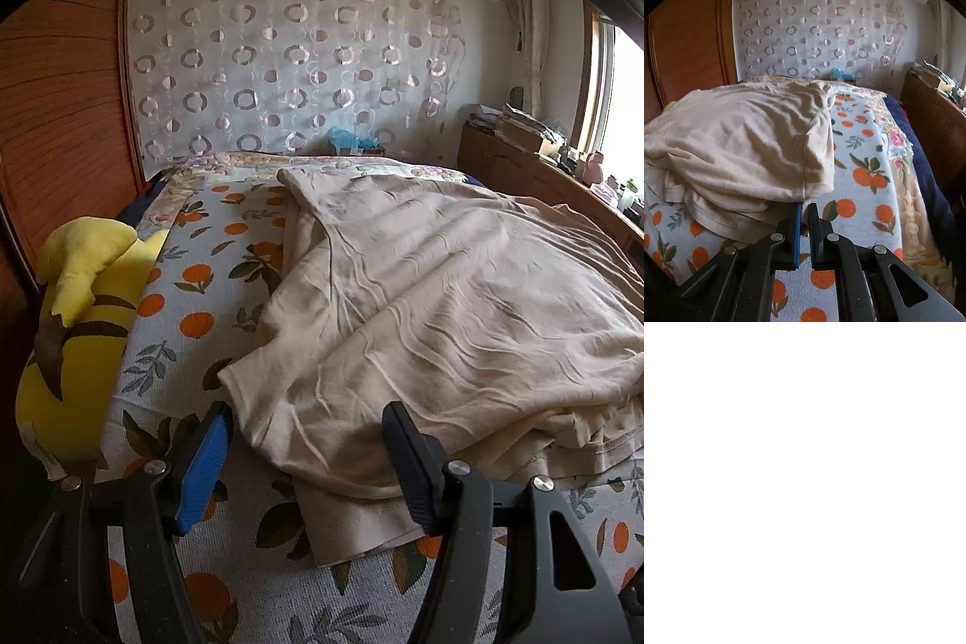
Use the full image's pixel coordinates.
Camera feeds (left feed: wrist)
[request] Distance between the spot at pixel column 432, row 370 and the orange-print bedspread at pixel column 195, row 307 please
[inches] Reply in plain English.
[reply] The 3D distance between the spot at pixel column 432, row 370 and the orange-print bedspread at pixel column 195, row 307 comes to 5.4 inches.
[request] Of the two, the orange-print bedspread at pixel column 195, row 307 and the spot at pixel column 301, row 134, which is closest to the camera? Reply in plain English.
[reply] Of the orange-print bedspread at pixel column 195, row 307 and the spot at pixel column 301, row 134, the lower depth value goes to the orange-print bedspread at pixel column 195, row 307.
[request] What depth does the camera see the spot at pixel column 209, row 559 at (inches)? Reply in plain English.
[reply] The estimated depth of the spot at pixel column 209, row 559 from the camera is 3.2 inches.
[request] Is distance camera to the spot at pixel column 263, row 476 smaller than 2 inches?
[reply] Nope.
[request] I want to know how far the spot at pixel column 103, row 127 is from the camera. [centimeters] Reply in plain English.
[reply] From where the picture was taken, the spot at pixel column 103, row 127 is about 61.3 centimeters away.
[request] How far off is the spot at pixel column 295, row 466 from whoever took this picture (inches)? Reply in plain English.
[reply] Measured from the camera, the spot at pixel column 295, row 466 is 4.1 inches away.
